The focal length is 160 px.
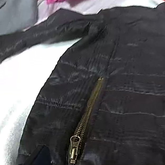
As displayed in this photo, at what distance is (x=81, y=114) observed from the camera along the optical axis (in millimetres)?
200

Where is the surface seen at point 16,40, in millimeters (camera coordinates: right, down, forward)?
(-168, -106, 373)

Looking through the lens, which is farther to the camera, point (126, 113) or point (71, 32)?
point (71, 32)

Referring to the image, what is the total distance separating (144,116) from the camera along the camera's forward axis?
176mm

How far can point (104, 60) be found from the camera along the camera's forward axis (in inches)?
10.77

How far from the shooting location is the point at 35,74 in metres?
0.305

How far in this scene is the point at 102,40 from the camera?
0.313m

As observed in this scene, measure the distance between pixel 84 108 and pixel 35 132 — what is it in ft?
0.232

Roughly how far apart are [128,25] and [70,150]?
308 mm

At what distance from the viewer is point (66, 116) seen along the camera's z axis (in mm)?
200

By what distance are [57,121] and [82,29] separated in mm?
207

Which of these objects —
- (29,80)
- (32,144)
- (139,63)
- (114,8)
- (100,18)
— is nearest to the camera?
(32,144)

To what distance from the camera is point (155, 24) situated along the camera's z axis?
0.358 meters

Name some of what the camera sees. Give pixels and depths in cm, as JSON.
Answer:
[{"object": "dark navy zip-up jacket", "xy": [158, 82], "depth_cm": 21.3}, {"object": "pocket zipper", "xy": [81, 127], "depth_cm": 18.4}]

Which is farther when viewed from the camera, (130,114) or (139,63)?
(139,63)

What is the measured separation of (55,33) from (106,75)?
15.9cm

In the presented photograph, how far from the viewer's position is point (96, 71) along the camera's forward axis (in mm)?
259

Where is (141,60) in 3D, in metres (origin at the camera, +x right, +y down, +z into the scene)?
(0.098, -0.039, 0.257)
